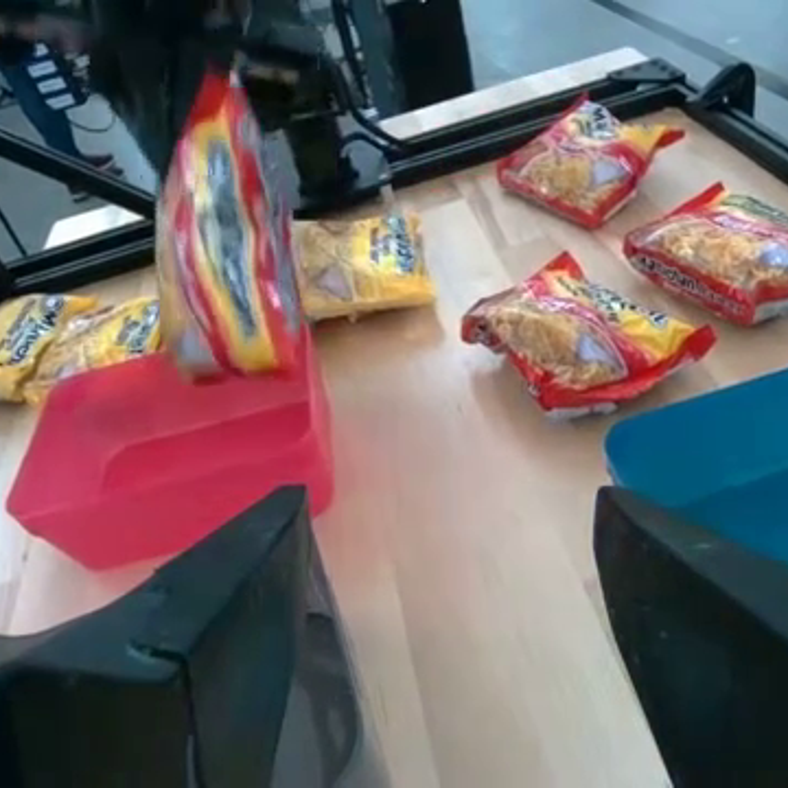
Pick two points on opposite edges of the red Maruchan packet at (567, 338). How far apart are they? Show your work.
Real size ≈ 11.9 cm
Opposite edges: (489, 297), (654, 383)
Apparent size = √((654 - 489)² + (383 - 297)²) = 186 px
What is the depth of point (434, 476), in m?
0.44
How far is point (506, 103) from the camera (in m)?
0.81
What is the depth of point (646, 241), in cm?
50.0
